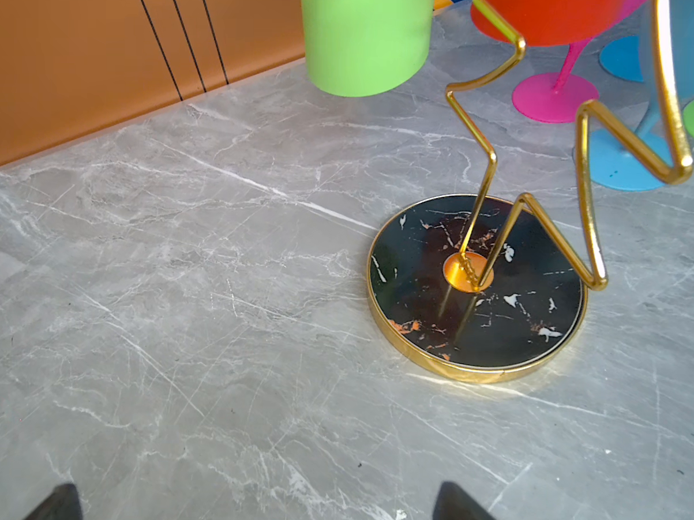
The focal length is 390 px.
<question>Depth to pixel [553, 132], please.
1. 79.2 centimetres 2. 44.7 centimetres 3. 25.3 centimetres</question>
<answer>2</answer>
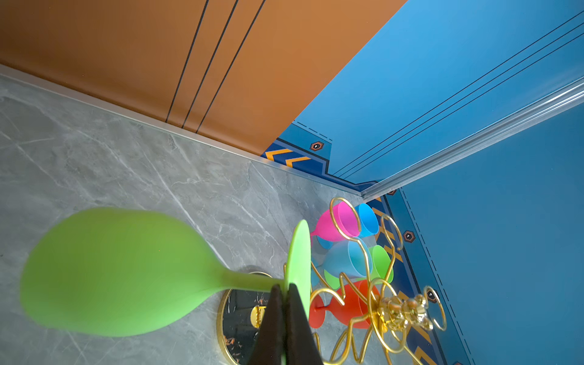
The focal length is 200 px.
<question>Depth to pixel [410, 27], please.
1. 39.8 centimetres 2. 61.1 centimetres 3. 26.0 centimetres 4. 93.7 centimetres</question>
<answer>1</answer>
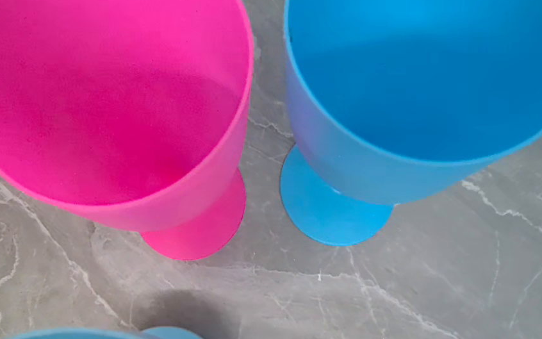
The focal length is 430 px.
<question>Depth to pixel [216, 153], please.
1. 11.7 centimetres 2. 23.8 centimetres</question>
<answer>1</answer>
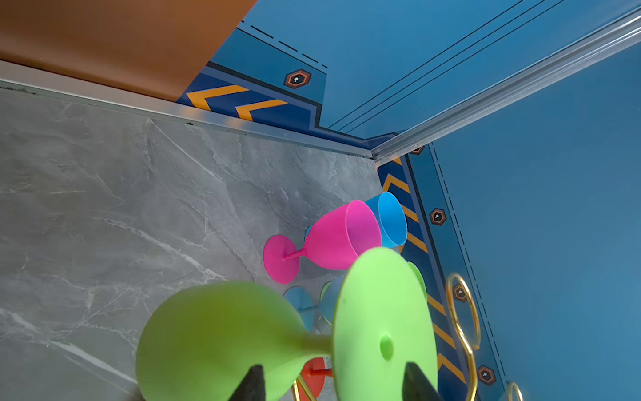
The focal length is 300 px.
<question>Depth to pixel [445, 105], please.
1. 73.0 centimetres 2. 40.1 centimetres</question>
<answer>1</answer>
